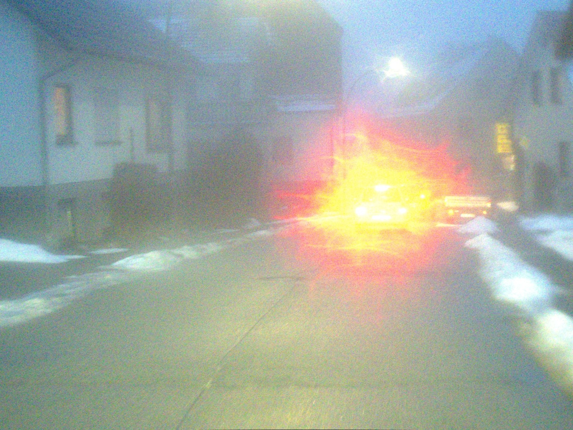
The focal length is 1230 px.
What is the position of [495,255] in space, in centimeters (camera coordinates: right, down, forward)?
(419, 81, 2456)

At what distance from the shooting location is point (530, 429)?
7795 millimetres

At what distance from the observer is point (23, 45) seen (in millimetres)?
24651

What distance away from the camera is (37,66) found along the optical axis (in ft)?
81.0

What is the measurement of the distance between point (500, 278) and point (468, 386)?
9649 mm

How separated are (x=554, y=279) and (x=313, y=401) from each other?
9.05m

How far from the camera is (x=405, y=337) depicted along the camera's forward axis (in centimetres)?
1219

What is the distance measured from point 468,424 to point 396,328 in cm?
489

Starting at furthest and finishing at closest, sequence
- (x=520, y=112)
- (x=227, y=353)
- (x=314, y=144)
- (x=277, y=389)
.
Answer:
(x=520, y=112) → (x=314, y=144) → (x=227, y=353) → (x=277, y=389)

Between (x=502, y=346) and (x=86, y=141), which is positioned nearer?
(x=502, y=346)

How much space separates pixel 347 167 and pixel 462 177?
38.2 ft

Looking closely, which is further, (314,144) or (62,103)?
(314,144)

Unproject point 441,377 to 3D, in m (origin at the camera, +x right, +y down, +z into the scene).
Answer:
(1.23, 1.29, 9.80)

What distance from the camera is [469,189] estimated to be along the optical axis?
44872 mm

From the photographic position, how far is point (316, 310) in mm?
14570

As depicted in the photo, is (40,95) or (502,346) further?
(40,95)

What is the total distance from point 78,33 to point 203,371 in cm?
1604

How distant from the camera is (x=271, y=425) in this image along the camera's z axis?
7.82 m

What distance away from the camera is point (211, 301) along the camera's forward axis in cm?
1566

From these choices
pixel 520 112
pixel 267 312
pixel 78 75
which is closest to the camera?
pixel 267 312

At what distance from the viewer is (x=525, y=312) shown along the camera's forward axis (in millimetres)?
15182

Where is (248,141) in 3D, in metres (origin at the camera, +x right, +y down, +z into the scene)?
(-1.27, -2.41, 40.66)

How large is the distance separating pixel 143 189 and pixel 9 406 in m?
19.0
